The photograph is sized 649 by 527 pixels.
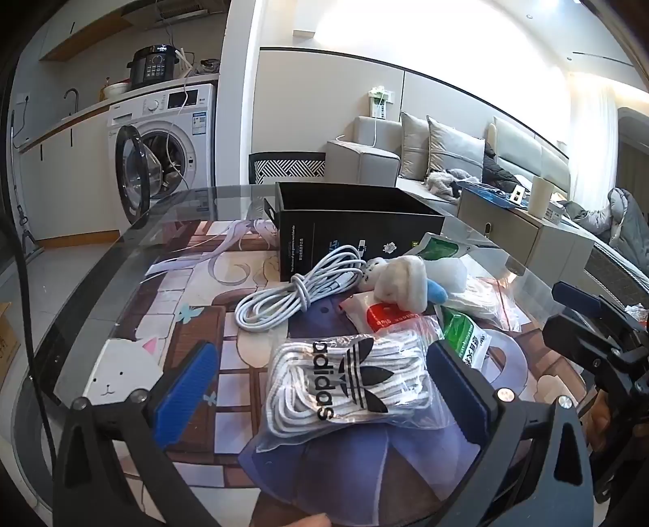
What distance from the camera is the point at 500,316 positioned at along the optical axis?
0.208 meters

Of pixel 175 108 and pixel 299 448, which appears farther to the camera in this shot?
pixel 175 108

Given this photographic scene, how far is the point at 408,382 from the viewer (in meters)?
0.127

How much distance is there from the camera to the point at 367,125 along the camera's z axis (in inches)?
56.56

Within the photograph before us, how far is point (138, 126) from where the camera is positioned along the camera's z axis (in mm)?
804

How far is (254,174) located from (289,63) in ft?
2.778

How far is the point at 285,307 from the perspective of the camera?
19.3cm

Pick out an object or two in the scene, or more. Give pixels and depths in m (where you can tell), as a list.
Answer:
- white washer (166, 146): 0.919 m
- black cooker (154, 65)
- printed mat (195, 292): 0.219 m
- counter (81, 112)
- grey sofa (365, 162): 0.956 m

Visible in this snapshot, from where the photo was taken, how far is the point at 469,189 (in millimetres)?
798

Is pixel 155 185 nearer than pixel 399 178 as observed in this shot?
Yes

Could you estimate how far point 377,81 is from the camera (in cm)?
136.8

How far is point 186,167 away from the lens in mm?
999

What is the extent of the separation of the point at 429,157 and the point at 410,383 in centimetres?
156.2

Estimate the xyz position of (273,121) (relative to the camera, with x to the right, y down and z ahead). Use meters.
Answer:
(-0.336, -1.002, 1.447)

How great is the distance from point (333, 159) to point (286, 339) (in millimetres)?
1401

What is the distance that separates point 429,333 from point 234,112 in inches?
47.66

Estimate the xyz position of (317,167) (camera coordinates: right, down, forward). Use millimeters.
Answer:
(-36, -723, 1655)

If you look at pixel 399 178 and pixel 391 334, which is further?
pixel 399 178
